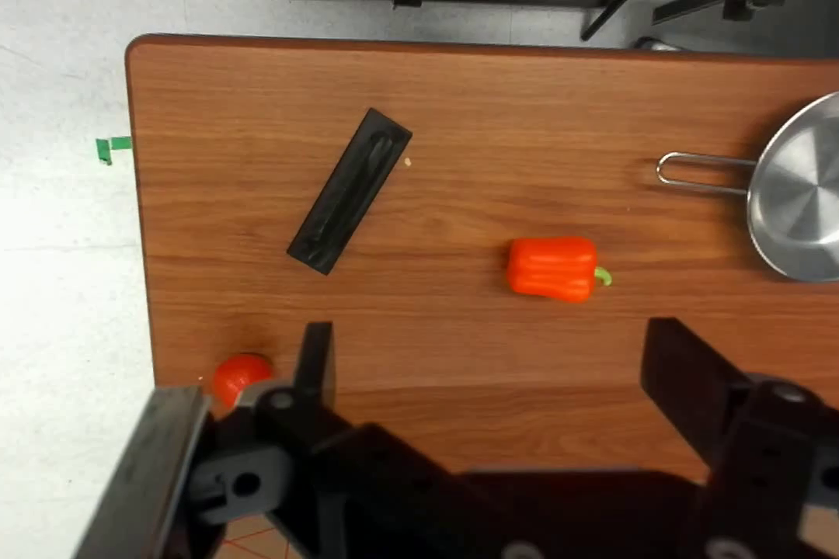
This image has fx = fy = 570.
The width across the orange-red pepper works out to 4.4 centimeters.
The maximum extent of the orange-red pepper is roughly 6.3 centimeters.
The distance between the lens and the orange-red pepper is 39.1 centimeters.
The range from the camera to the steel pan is 41.4 centimeters.
